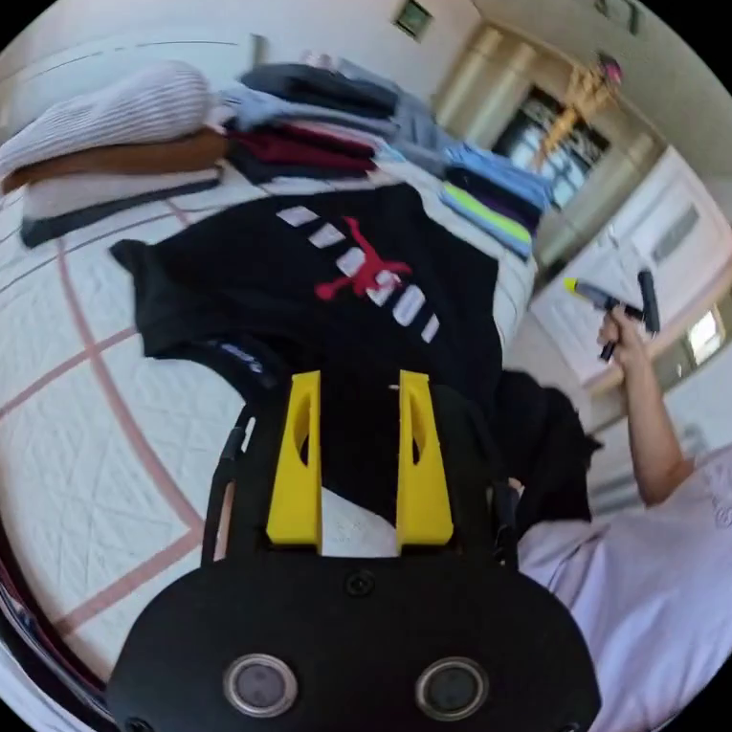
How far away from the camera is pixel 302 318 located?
1.024ft

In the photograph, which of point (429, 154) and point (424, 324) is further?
point (429, 154)

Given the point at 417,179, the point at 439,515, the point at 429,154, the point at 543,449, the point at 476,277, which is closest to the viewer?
the point at 439,515

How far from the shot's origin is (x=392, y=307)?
15.97 inches

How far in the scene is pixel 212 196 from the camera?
0.426 m

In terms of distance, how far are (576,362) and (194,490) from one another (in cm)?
342.5

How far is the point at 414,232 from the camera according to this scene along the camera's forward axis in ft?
1.946

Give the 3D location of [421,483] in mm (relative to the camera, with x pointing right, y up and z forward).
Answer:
(17, -34, 73)

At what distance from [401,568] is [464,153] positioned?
4.124 ft

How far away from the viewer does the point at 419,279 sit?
484mm

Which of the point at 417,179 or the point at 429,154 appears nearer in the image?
the point at 417,179

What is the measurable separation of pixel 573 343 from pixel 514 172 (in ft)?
7.817

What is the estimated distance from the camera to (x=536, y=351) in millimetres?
2341

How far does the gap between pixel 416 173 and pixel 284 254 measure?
1205 millimetres

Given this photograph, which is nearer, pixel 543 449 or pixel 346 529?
pixel 346 529

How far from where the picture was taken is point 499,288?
2.374 ft

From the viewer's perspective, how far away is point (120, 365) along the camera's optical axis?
0.207 meters

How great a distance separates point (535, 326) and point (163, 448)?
3.196 meters

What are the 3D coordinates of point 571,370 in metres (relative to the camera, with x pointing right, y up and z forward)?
(2.348, -0.026, 2.561)

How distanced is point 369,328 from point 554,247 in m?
4.738

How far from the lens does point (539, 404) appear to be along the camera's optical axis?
0.547 meters

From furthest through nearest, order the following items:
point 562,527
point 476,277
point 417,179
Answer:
point 417,179
point 476,277
point 562,527

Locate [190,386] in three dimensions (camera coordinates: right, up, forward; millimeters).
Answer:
(-173, -18, 230)
